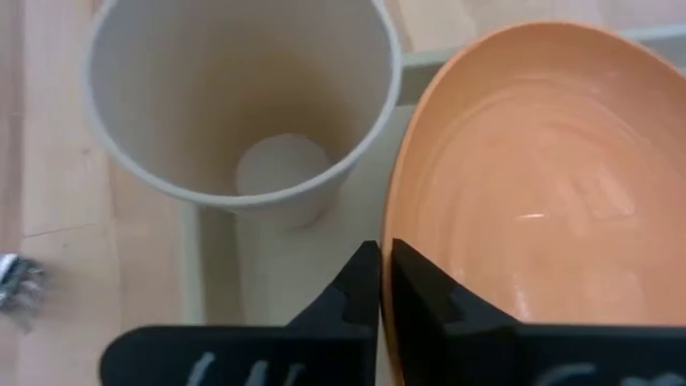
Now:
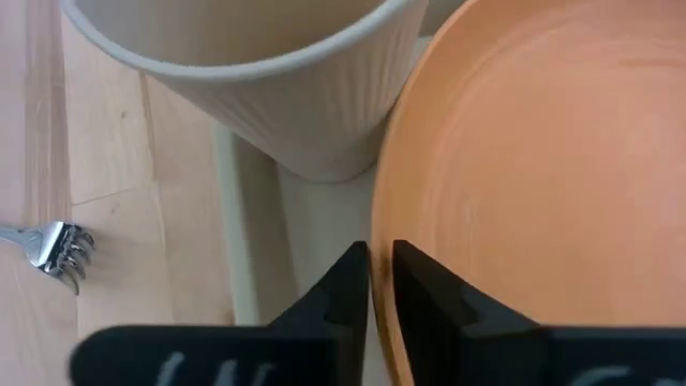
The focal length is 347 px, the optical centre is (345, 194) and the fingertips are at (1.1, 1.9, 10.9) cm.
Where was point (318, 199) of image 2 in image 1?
[276, 245]
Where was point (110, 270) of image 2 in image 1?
[60, 306]
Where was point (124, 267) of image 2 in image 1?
[76, 303]
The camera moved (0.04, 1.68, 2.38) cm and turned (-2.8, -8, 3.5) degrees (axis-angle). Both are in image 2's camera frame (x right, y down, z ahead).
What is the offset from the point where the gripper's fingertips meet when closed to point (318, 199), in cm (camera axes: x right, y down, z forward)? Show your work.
In image 1: (276, 245)
Lens distortion: small
Corrected for the turn = (276, 245) rotated by (2.8, 8, -3.5) degrees = (328, 230)
Parallax in y = 230 - 199 = 31 px
Pixels from centre = 230 - 194 = 36 px
Depth = (focal length * move down - pixels from centre * move ahead) / parallax = (347 * 1.68 - 36 * 2.38) / 31 = (582.96 - 85.68) / 31 = 497.28 / 31 = 16.0 cm
Right of the camera = (x - centre x) * depth / focal length = (318 - 345) * 16.0 / 347 = -1.2 cm
Down from the camera = (y - centre y) * depth / focal length = (199 - 194) * 16.0 / 347 = 0.2 cm
From the fingertips = (right, down, depth) - fingertips = (-1.2, 0.2, 16.0) - (1.1, 1.9, 10.9) = (-2.3, -1.7, 5.1) cm
Between the fingers? no
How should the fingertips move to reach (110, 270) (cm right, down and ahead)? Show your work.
In image 1: (60, 306)
Lens distortion: small
Corrected for the turn = (60, 306) rotated by (2.8, 8, -3.5) degrees = (142, 292)
Parallax in x = 142 - 110 = 32 px
Pixels from centre = 142 - 345 = -203 px
Depth = (focal length * move right - pixels from centre * move ahead) / parallax = (347 * 0.04 - (-203) * 2.38) / 32 = (13.88 - (-483.14)) / 32 = 497.02 / 32 = 15.5 cm
Right of the camera = (x - centre x) * depth / focal length = (110 - 345) * 15.5 / 347 = -10.5 cm
Down from the camera = (y - centre y) * depth / focal length = (270 - 194) * 15.5 / 347 = 3.4 cm
From the fingertips = (right, down, depth) - fingertips = (-10.5, 3.4, 15.5) - (1.1, 1.9, 10.9) = (-11.6, 1.5, 4.6) cm
Between the fingers? no
